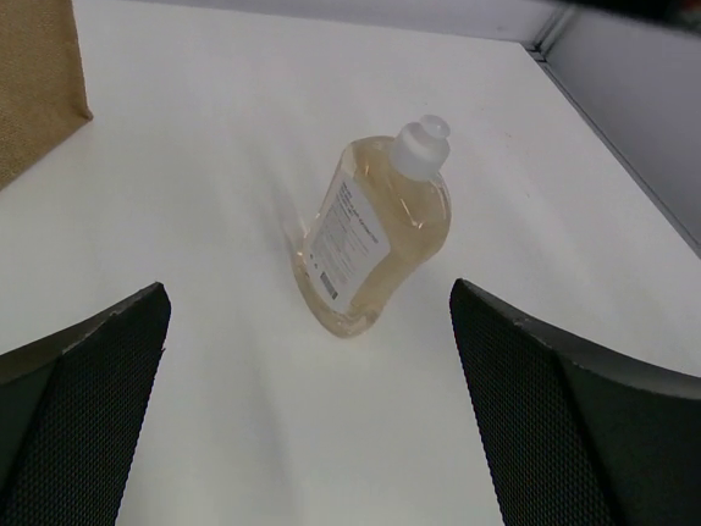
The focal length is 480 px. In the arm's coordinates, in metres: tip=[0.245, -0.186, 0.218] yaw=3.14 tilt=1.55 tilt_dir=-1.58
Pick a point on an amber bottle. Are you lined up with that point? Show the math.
Amber bottle: pixel (377, 233)
Going straight down, the gripper lands at: (221, 459)
Offset right in the image ≈ 0.067 m
Offset up in the image ≈ 0.104 m
Image right, in the arm's axes = (cos(yaw), sin(yaw)) = (cos(3.14), sin(3.14)) = (-1.000, 0.002)
Image up, in the arm's axes = (-sin(yaw), cos(yaw)) = (-0.002, -1.000)
Move = offset right × image right + offset up × image up = 0.067 × (-1.000, 0.002) + 0.104 × (-0.002, -1.000) = (-0.067, -0.104) m
Target = tip + move = (0.245, -0.186) + (-0.067, -0.104) = (0.178, -0.290) m
Distance to move = √((-0.067)² + (-0.104)²) = 0.124 m
Lined up (within 0.02 m)? 0.124 ≥ 0.02, so no
